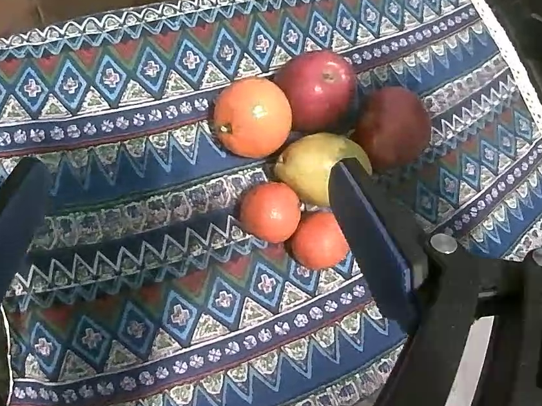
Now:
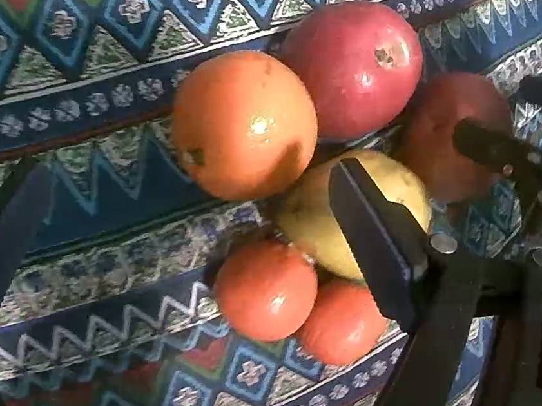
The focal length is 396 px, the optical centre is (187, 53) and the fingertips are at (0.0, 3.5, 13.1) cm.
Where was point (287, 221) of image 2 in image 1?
[279, 169]
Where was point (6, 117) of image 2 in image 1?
[119, 118]
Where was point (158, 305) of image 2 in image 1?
[206, 229]
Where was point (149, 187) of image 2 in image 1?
[201, 158]
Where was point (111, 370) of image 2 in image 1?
[175, 274]
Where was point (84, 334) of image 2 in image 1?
[160, 247]
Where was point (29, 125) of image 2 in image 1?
[133, 122]
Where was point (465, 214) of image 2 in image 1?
[414, 188]
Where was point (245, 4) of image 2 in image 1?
[253, 58]
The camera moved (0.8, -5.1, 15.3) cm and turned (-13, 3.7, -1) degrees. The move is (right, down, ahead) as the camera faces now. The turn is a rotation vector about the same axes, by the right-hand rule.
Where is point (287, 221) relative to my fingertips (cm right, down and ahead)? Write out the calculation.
Same point in image 1: (279, 169)
Lens distortion: large, but it has little effect on this depth
Without the rotation = (279, 169) rotated by (13, -3.7, 1) degrees = (248, 76)
Disparity in y = 76 - 221 = -145 px
Pixels from centre = 76 - 53 = 23 px
Depth = (focal length * move down - pixels from centre * move ahead) / disparity = (396 * (-5.1) - 23 * 15.3) / (-145) = (-2019.6 - 351.9) / (-145) = -2371.5 / (-145) = 16.4 cm
Right of the camera ≈ 4.5 cm
Down from the camera ≈ 7.6 cm
Offset = (right, down, depth) - fingertips = (4.5, 7.6, 16.4) - (0.0, 3.5, 13.1) = (4.5, 4.1, 3.3) cm
Would closing now pinch that exact spot? no
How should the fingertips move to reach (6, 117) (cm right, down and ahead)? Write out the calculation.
Same point in image 1: (119, 118)
Lens distortion: large, but it has little effect on this depth
Without the rotation = (119, 118) rotated by (13, -3.7, 1) degrees = (93, 26)
Disparity in y = 26 - 117 = -91 px
Pixels from centre = 26 - 53 = -27 px
Depth = (focal length * move down - pixels from centre * move ahead) / disparity = (396 * (-5.1) - (-27) * 15.3) / (-91) = (-2019.6 - (-413.1)) / (-91) = -1606.5 / (-91) = 17.7 cm
Right of the camera ≈ -8.8 cm
Down from the camera ≈ 3.1 cm
Offset = (right, down, depth) - fingertips = (-8.8, 3.1, 17.7) - (0.0, 3.5, 13.1) = (-8.8, -0.4, 4.6) cm
Would closing now pinch that exact spot? no
